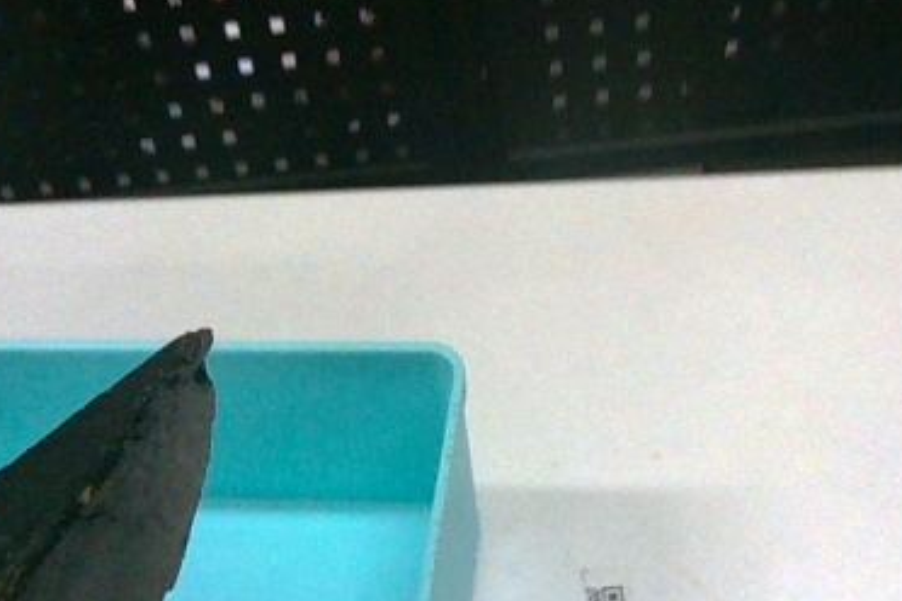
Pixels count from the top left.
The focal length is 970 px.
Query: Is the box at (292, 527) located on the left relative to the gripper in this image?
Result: Yes.
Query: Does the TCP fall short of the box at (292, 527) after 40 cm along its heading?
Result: No.
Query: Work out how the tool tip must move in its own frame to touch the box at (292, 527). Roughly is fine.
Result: 11 cm to the left, 26 cm down, 19 cm forward.
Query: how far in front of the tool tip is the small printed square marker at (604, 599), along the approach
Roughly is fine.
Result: Approximately 16 cm.
